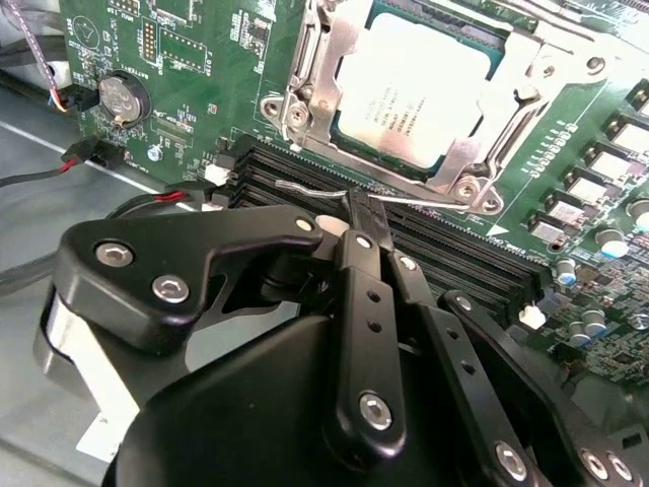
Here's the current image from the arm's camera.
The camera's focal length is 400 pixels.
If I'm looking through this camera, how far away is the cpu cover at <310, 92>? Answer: 5.7 in
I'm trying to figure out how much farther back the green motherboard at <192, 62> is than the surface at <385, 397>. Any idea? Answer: 3.5 in
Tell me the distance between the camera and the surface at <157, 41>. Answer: 6.2 in
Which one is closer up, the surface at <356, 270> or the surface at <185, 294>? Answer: The surface at <185, 294>
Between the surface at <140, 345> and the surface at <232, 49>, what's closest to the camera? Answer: The surface at <140, 345>
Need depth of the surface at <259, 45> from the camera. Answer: 5.7 in
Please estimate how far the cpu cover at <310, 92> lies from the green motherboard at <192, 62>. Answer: 2.0 in
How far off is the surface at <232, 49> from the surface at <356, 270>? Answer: 4.0 in
